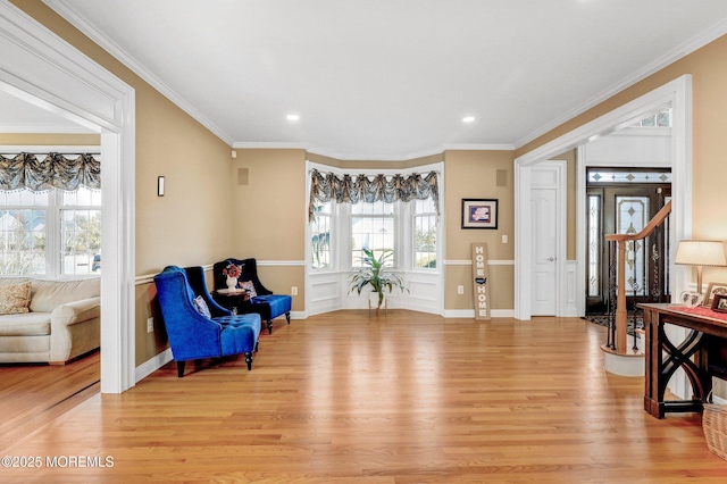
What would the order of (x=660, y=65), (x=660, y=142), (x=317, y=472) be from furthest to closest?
(x=660, y=142) > (x=660, y=65) > (x=317, y=472)

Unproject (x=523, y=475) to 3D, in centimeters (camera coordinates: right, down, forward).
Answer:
(83, 121, 184)

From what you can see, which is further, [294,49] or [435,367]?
[435,367]

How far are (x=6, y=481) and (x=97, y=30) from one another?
278cm

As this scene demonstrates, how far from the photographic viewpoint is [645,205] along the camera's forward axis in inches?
231

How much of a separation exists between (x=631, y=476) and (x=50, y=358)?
15.3 feet

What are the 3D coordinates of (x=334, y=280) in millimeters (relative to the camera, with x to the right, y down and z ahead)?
(-491, 645, 6020)

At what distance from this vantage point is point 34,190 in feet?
14.5

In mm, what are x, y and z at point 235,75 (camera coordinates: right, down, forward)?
(-1139, -1483, 3168)

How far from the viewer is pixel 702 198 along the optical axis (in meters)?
2.60

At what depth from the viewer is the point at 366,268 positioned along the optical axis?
20.1 ft

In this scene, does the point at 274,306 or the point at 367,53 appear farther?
the point at 274,306

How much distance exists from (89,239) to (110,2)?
347cm

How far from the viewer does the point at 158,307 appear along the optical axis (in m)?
3.37

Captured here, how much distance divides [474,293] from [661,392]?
3.11 meters

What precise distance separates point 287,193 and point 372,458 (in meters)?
4.12

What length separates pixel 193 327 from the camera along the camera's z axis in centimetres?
313

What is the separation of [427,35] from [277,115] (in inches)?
86.6

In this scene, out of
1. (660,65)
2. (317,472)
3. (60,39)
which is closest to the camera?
(317,472)

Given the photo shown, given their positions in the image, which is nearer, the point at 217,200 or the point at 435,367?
the point at 435,367

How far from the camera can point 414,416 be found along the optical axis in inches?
96.1

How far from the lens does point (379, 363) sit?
349 centimetres

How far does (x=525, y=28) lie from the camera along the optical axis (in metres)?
2.49
